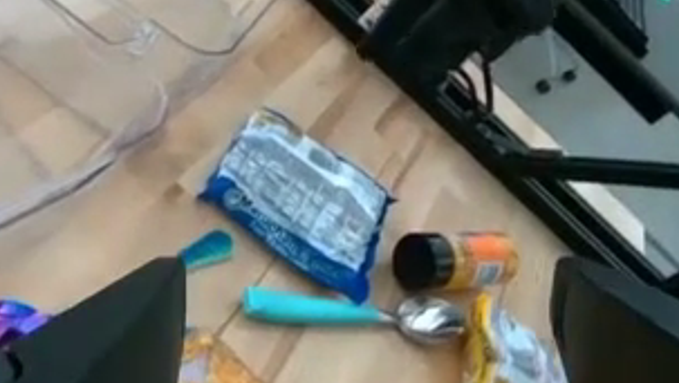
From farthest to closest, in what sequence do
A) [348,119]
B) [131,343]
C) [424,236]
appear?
[348,119], [424,236], [131,343]

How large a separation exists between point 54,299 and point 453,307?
0.306 meters

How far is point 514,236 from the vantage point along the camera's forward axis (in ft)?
2.380

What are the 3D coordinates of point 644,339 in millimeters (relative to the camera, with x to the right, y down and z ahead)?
(35, 17, 85)

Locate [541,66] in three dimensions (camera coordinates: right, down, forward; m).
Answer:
(0.944, -0.593, 3.431)

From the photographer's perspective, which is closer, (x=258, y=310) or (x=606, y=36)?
(x=258, y=310)

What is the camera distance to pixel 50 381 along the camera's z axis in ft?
0.220

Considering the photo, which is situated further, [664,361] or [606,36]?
[606,36]

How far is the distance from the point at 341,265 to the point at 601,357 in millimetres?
418

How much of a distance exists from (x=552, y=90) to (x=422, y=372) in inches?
118.98

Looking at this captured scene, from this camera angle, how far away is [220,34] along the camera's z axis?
61.8cm

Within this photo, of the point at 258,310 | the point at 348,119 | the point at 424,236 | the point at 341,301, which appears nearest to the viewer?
the point at 258,310

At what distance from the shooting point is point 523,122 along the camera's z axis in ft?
2.939

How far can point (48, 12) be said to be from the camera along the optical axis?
1.656 feet

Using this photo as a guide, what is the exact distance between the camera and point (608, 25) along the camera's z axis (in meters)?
1.125

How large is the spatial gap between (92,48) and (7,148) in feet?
0.402

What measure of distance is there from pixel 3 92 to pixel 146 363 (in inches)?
16.13

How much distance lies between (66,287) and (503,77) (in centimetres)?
293.7

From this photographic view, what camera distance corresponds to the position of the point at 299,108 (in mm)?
628

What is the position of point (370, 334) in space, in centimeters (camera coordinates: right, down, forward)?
(2.1, 10.1, 52.2)

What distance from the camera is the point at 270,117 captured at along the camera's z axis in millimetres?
552

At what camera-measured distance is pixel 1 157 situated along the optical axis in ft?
1.361

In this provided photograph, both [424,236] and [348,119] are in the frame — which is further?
[348,119]
